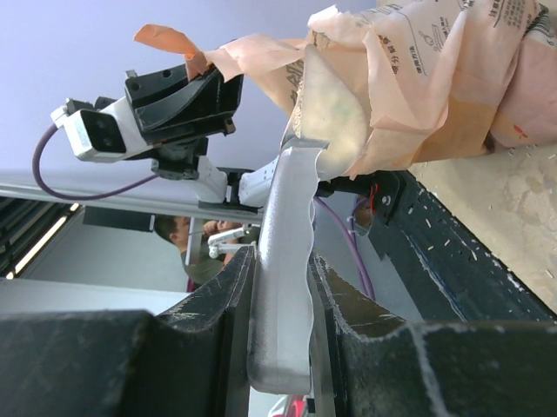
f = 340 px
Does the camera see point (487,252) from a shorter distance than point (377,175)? yes
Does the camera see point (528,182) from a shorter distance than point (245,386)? no
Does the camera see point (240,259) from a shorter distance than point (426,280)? yes
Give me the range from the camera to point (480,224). The distance from the camera to point (480,224) is 31 centimetres.
